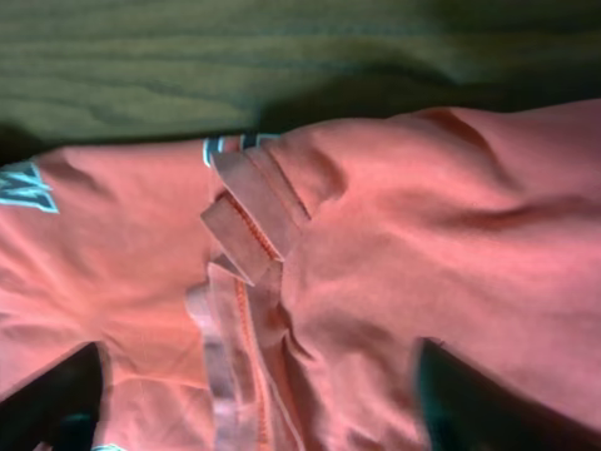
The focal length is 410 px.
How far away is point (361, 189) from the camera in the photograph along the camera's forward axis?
0.564 ft

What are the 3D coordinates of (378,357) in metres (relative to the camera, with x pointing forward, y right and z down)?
(0.194, 0.036, 0.062)

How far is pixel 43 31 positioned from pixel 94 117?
0.059 meters

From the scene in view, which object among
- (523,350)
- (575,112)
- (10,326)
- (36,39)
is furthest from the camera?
(10,326)

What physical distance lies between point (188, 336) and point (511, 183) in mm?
172

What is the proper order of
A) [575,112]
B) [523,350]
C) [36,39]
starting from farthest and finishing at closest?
[36,39]
[523,350]
[575,112]

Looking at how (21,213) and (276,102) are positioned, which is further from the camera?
(21,213)

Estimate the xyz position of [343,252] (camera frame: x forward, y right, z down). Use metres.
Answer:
(0.187, 0.019, 0.012)

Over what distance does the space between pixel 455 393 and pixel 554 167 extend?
0.344 ft

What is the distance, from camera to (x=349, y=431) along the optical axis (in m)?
0.206

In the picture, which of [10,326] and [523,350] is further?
[10,326]

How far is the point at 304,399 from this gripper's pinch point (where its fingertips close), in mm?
126

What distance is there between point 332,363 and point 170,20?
18.6cm

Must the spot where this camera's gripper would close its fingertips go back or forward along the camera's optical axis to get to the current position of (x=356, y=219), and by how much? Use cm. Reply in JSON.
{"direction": "forward", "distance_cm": 8.5}

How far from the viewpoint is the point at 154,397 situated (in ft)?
0.777

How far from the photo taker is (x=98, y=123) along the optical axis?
0.727ft

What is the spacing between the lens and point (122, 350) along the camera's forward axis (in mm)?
238

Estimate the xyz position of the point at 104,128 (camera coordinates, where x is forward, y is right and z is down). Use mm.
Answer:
(221, -112, -56)

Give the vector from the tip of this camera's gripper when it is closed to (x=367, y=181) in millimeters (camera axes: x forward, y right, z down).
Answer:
(74, 37, -53)

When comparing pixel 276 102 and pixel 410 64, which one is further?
pixel 276 102

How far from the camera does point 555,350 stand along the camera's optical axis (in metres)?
0.169

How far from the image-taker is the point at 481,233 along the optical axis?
163 millimetres

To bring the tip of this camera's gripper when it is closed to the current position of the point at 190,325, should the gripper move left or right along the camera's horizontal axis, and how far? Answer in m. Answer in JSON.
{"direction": "left", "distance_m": 0.050}

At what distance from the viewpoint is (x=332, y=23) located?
171 millimetres

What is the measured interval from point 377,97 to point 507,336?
111mm

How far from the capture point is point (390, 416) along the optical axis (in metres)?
0.197

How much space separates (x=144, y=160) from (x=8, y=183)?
0.308 feet
